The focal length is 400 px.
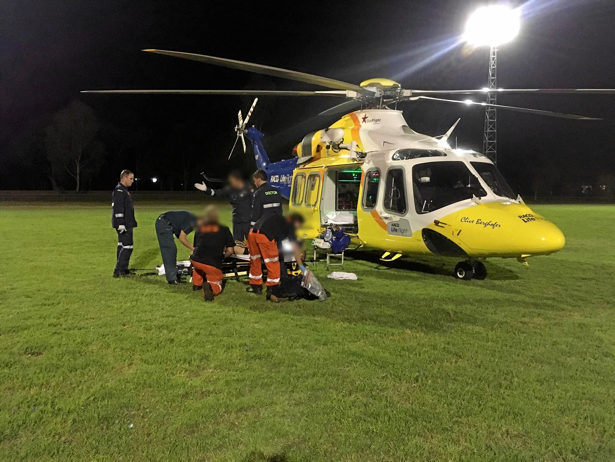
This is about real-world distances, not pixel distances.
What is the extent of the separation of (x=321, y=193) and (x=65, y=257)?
21.6 feet

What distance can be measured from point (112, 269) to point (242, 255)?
10.9ft

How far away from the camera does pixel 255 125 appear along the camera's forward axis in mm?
47688

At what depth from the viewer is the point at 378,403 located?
3377 millimetres

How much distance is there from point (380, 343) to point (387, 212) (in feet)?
12.6

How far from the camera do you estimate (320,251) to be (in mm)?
9289

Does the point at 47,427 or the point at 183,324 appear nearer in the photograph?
the point at 47,427

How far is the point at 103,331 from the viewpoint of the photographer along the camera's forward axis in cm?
498

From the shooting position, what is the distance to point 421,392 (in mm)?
3562

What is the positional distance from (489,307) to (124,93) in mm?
7655

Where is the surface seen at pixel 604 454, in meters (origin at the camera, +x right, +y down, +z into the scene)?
(2.06, 1.55, 2.78)

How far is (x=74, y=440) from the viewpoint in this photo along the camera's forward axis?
2871mm

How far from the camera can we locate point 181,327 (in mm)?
5145

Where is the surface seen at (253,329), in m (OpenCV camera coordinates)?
(-0.68, 1.25, 5.08)

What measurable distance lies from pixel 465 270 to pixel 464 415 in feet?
17.2

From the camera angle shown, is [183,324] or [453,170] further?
[453,170]

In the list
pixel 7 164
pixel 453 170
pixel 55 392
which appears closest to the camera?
pixel 55 392

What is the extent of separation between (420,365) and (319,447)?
5.45 feet

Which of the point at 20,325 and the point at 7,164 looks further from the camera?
the point at 7,164

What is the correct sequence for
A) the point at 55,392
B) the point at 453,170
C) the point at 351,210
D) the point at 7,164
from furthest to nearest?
the point at 7,164
the point at 351,210
the point at 453,170
the point at 55,392

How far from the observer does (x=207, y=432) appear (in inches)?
117

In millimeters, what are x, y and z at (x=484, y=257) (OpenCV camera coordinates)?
(3150, 477, 7113)

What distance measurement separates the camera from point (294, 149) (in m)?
11.4
